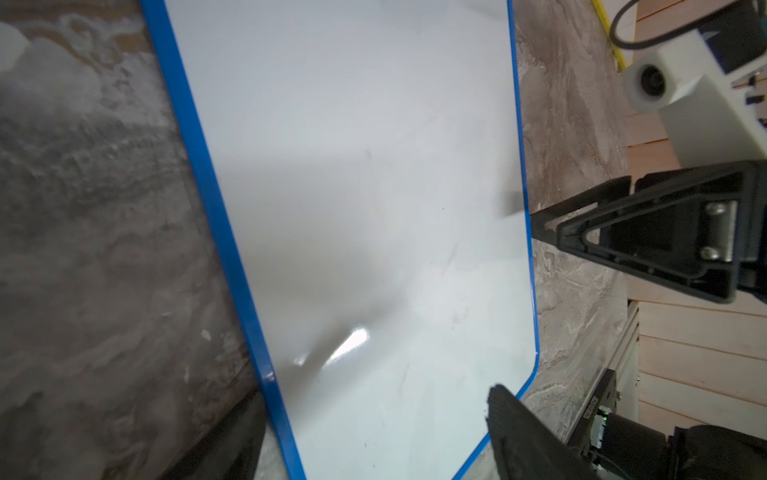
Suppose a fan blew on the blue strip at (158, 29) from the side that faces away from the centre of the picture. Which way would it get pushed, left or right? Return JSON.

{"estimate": "right"}

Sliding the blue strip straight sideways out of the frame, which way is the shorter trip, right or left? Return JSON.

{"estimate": "left"}

